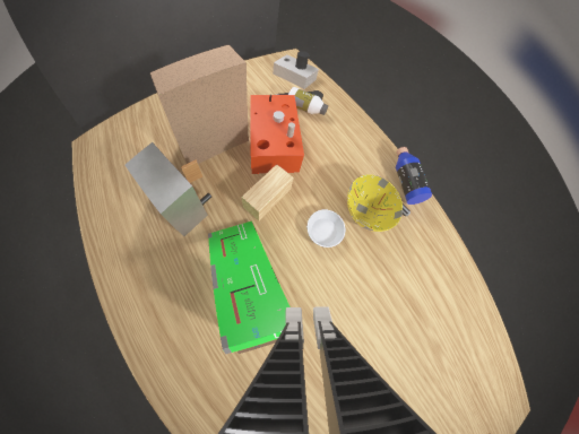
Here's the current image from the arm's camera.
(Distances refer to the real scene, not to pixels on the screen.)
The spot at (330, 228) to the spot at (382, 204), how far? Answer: 0.13 m
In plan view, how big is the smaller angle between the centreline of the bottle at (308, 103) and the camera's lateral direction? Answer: 26°
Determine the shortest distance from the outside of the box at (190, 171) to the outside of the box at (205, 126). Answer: 0.03 m
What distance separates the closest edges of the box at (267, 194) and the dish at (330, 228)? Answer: 0.07 m
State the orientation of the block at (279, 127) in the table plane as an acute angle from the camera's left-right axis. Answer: 84°
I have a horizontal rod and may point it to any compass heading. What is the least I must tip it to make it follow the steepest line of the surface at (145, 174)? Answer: 0°
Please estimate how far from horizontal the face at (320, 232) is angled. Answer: 1°
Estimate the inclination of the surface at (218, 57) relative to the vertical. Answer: 90°
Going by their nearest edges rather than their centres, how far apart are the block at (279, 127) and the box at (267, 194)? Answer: 0.01 m
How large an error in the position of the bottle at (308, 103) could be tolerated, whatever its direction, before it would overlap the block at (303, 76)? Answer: 0.05 m
